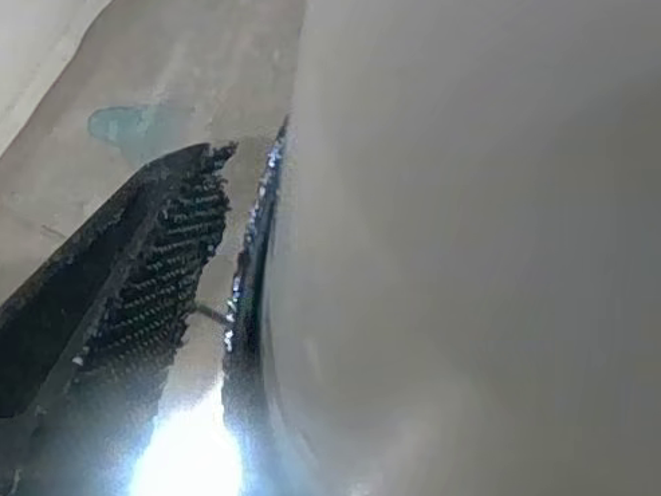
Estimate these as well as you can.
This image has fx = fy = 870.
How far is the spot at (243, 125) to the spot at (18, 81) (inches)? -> About 2.5 inches.
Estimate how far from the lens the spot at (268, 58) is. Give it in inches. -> About 11.1 inches.
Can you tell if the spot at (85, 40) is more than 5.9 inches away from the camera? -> Yes.
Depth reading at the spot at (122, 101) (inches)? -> About 10.8 inches.
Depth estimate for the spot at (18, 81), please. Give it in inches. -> About 10.3 inches.
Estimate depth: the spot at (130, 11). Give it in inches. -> About 11.1 inches.
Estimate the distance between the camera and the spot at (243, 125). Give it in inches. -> About 10.8 inches.
